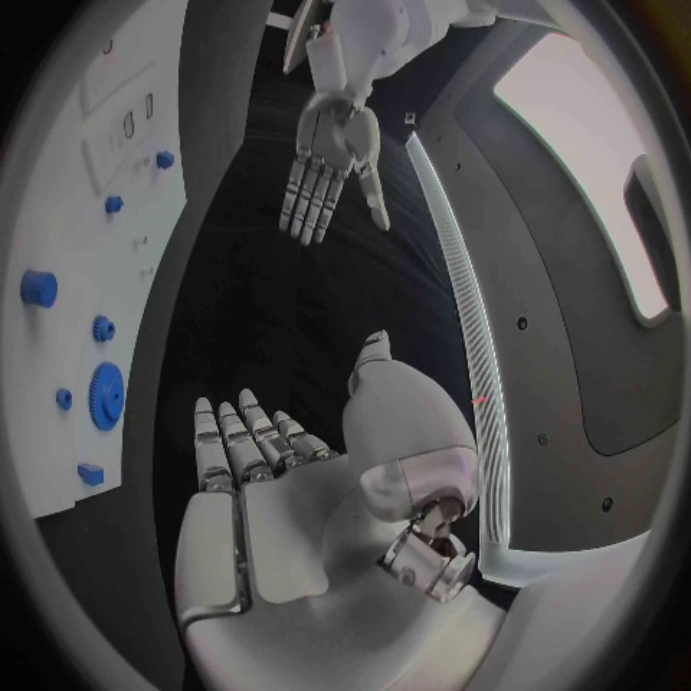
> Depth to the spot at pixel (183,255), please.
28.9 centimetres
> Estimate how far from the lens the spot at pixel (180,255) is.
27.7 centimetres
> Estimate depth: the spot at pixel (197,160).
23.6 centimetres
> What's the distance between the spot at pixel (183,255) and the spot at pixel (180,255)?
1.4 centimetres
